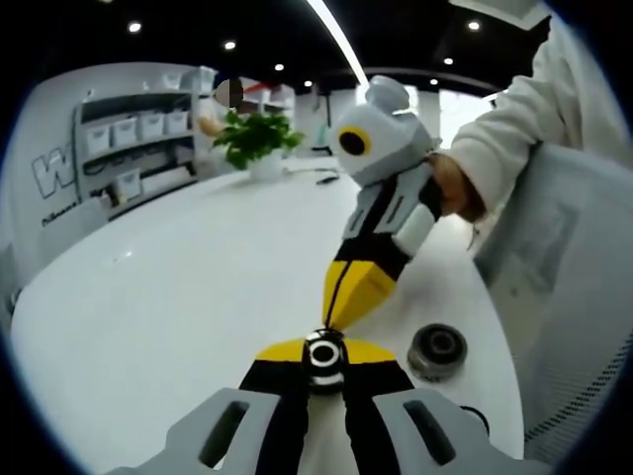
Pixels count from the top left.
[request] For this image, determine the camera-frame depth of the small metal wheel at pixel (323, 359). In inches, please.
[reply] 4.4 in.
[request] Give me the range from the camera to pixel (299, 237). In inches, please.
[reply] 12.2 in.
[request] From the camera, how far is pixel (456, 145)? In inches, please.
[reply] 6.8 in.
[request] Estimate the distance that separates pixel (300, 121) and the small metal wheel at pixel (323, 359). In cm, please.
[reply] 529.7 cm.
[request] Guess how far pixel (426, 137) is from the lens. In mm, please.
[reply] 137 mm.
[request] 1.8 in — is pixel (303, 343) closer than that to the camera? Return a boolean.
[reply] False
